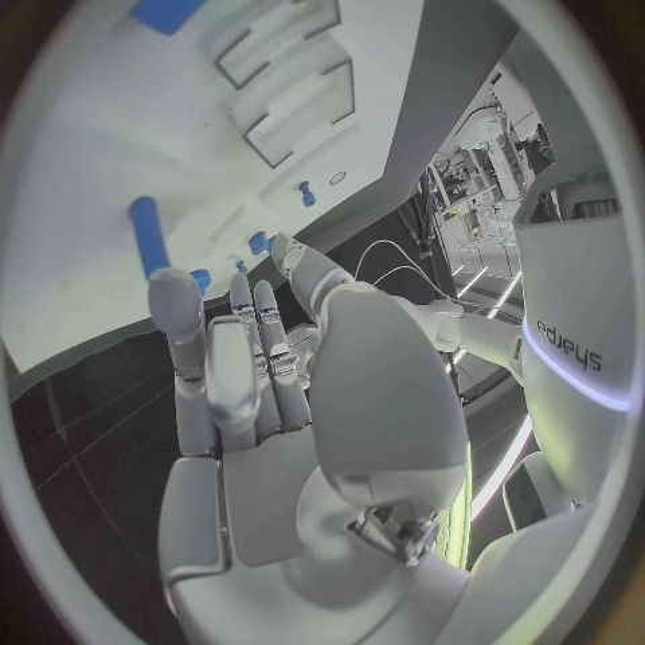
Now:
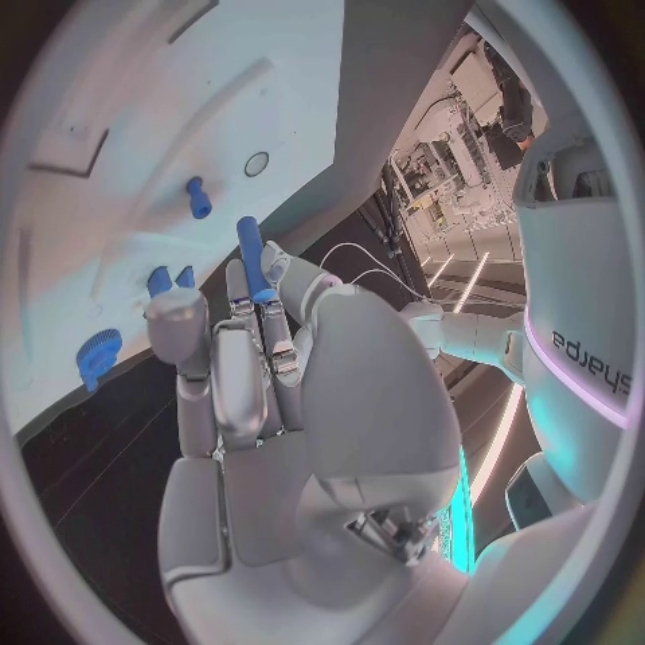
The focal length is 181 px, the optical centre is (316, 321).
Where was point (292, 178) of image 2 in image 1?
[353, 186]
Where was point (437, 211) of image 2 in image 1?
[473, 220]
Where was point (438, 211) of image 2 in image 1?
[474, 221]
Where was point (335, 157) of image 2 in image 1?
[384, 174]
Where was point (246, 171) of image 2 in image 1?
[331, 181]
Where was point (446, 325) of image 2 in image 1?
[464, 324]
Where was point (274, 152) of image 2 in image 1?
[348, 171]
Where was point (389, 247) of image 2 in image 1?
[420, 249]
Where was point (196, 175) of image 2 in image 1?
[306, 180]
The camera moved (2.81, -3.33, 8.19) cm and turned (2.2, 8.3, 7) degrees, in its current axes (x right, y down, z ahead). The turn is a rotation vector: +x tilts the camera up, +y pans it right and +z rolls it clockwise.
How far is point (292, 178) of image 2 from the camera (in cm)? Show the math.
Match in image 1: (353, 186)
Lens distortion: too large to triangulate
Estimated depth ≈ 17.6 cm
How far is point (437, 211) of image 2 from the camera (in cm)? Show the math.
Match in image 1: (473, 220)
Lens distortion: too large to triangulate
Estimated depth ≈ 269.9 cm
